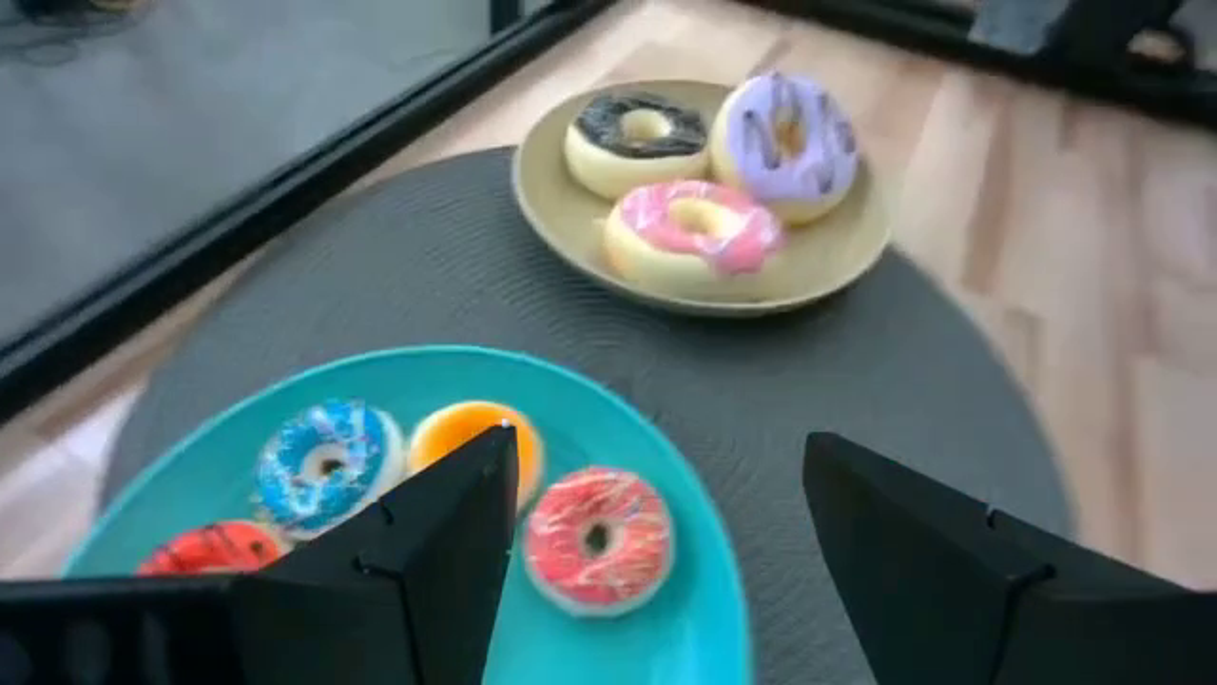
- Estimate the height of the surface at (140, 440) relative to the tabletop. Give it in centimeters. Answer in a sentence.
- Measured up from the tabletop, the surface at (140, 440) is at 0.0 cm.
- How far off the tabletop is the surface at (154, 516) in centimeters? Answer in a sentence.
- Measured up from the tabletop, the surface at (154, 516) is at 2.1 cm.
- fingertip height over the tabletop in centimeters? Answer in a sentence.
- The fingertips are 11.7 cm off the tabletop.
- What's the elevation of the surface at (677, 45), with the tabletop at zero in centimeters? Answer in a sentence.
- Relative to the tabletop, the height of the surface at (677, 45) is 0.0 cm.
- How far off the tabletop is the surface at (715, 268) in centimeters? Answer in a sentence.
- The surface at (715, 268) is 3.9 cm above the tabletop.
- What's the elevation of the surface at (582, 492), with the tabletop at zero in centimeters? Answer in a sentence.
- Measured up from the tabletop, the surface at (582, 492) is at 2.5 cm.
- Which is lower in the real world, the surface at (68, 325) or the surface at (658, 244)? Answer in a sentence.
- Of the surface at (68, 325) and the surface at (658, 244), the surface at (68, 325) is lower.
